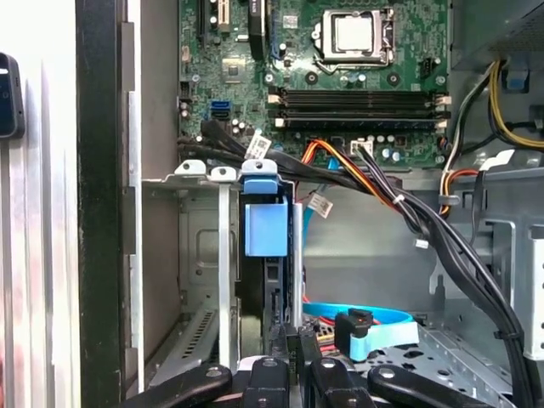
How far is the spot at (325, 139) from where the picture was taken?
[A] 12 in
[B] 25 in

A

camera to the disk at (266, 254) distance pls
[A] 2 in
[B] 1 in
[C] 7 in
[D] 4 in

C

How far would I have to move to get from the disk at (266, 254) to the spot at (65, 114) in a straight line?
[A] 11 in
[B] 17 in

A

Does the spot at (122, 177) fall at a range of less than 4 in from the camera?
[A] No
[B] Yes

A

